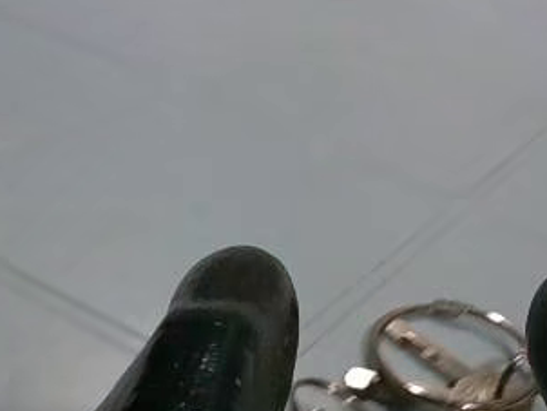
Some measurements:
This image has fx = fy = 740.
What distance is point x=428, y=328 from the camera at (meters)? 0.184 m.
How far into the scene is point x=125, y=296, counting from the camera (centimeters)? 18.1 cm.
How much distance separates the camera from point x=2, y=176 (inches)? 8.5 in.
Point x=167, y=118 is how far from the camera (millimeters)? 259 mm.
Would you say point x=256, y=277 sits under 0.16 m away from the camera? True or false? True.
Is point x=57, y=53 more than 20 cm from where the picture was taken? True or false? True.
